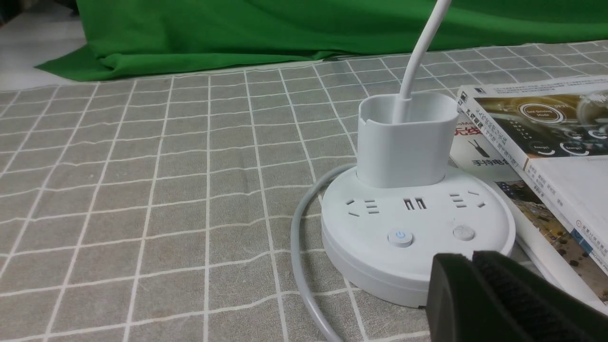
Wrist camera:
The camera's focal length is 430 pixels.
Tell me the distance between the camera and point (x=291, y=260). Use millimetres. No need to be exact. 286 mm
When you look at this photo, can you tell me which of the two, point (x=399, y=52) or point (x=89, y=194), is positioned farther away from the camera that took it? Point (x=399, y=52)
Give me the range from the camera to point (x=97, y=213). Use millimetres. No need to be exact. 351 mm
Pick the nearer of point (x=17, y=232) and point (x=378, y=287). Point (x=378, y=287)
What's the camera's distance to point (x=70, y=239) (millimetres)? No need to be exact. 328 mm
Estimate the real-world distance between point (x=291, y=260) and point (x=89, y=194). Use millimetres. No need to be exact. 201 mm
